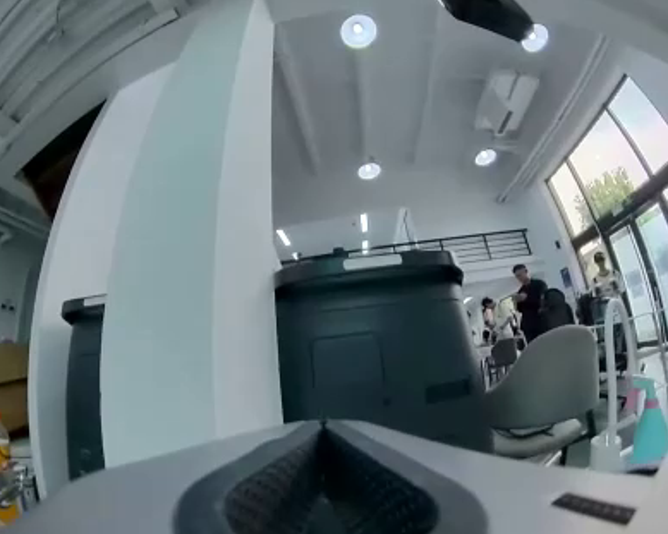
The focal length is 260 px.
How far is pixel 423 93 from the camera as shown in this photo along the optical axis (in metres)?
4.829

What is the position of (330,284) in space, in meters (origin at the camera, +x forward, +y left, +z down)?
(0.578, 0.007, 0.038)

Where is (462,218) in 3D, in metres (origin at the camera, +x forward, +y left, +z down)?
(6.299, -3.275, -1.268)

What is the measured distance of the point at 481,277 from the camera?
5.779 m

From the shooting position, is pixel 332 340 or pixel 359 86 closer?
pixel 332 340

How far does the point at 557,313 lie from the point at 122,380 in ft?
9.054

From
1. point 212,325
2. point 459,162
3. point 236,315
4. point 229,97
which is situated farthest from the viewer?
point 459,162

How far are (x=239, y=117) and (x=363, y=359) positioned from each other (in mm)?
557

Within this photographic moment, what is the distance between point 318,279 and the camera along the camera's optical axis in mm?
563

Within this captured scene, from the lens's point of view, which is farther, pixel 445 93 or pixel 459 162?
pixel 459 162

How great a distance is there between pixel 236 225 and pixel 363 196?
6489 mm

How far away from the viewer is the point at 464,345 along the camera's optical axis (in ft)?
1.841

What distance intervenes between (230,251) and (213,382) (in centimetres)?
18.5

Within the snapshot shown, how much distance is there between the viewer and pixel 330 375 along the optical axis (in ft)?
1.724

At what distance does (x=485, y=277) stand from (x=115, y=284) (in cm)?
672.2

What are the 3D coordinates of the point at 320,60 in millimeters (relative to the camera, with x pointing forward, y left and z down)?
(4261, 209, -3883)

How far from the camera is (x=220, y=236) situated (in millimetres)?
334

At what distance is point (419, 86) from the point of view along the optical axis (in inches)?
184.85

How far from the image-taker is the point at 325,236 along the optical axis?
664.7 cm

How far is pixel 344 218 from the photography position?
6633 mm

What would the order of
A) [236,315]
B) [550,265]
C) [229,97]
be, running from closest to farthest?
[236,315] → [229,97] → [550,265]

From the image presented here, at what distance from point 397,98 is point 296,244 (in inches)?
162.49

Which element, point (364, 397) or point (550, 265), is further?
point (550, 265)
